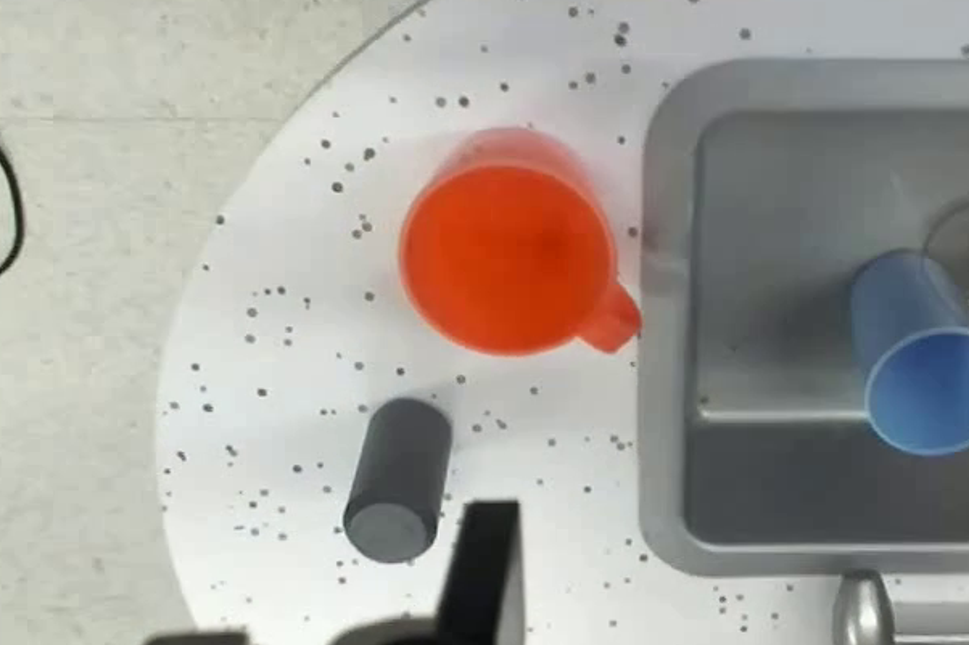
[request] Cropping in from just one edge, from which edge, bottom or top, would the blue cup located at column 937, row 377 survive longer than the grey peg?
[reply] bottom
[request] Does a rightward nudge carry the blue cup located at column 937, row 377 toward the centre or away from the centre of the image?
[reply] away from the centre
[request] If a robot told to pick up whichever of the blue cup located at column 937, row 377 or the grey peg is on the left grabbed the wrong one, which did it grab?
[reply] the blue cup
[request] Viewing this photo on a small screen that starts at the top and scrolls down, which of the orange cup located at column 506, row 250 or the grey peg comes into view last?
[reply] the grey peg
